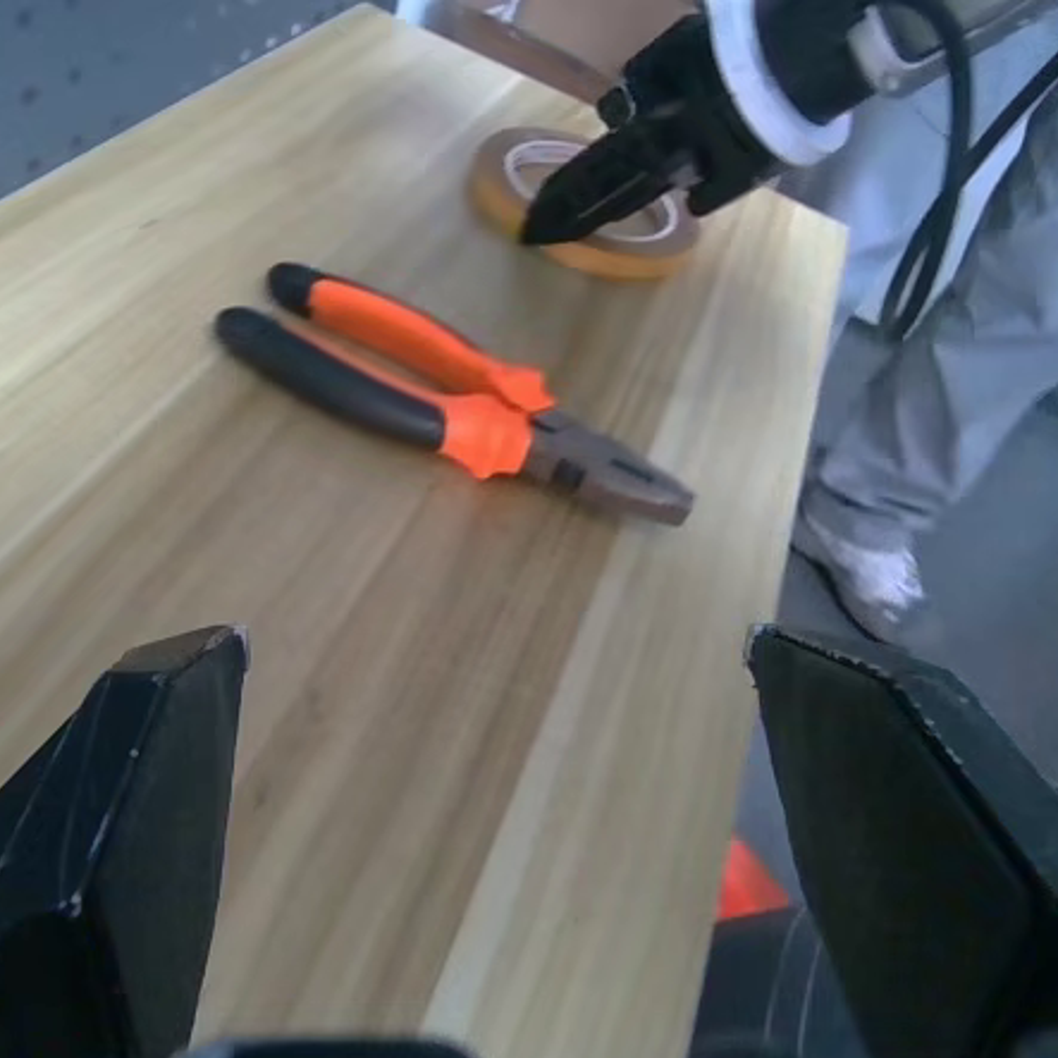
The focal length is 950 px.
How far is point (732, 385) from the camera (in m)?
0.38
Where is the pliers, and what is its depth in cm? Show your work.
Location: (502, 423)
Opposite edges: (295, 322), (684, 517)
Size in pixels = √((684 − 295)² + (517 − 322)²) = 435 px
Actual size ≈ 14.9 cm
Distance from the camera = focal length × actual size ÷ size in pixels = 950 × 14.9 ÷ 435 = 32.5 cm
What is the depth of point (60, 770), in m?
0.07
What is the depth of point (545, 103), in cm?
50.9
